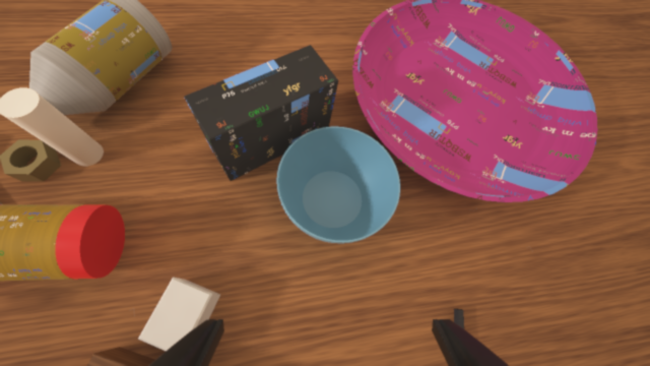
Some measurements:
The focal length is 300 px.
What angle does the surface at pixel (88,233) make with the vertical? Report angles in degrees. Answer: 0
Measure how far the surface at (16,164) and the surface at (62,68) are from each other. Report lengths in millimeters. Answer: 95
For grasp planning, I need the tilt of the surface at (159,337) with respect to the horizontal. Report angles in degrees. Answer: 0
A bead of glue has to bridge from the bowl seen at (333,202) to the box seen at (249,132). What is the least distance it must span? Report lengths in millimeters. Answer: 14
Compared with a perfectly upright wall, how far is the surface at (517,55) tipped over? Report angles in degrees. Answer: 62
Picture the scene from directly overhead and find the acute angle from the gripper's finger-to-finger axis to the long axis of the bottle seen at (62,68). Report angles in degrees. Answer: 60
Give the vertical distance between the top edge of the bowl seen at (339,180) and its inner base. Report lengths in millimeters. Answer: 46
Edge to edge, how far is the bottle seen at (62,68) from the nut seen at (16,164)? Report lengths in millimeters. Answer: 13
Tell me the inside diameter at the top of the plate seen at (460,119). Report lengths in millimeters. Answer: 256
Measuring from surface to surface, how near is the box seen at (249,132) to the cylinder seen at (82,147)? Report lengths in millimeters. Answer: 96
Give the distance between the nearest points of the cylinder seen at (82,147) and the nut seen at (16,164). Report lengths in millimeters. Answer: 11
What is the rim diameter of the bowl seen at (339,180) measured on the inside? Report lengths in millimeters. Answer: 98
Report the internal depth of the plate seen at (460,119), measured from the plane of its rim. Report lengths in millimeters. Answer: 24
